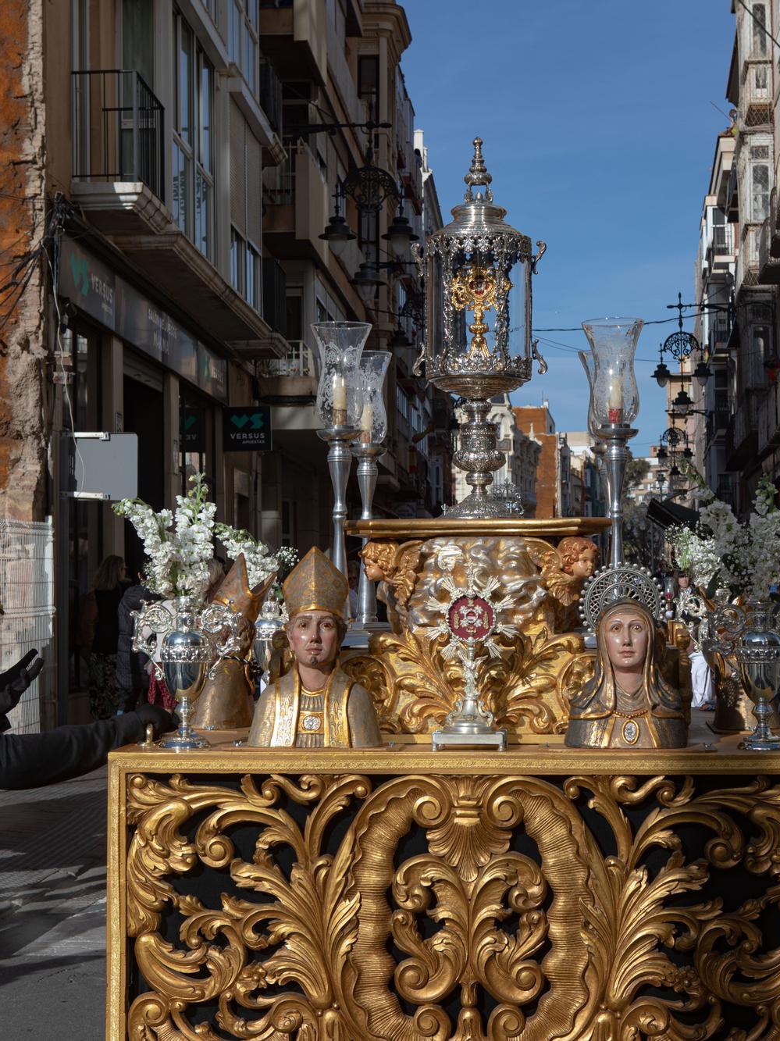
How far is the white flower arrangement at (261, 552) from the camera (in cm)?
643.8
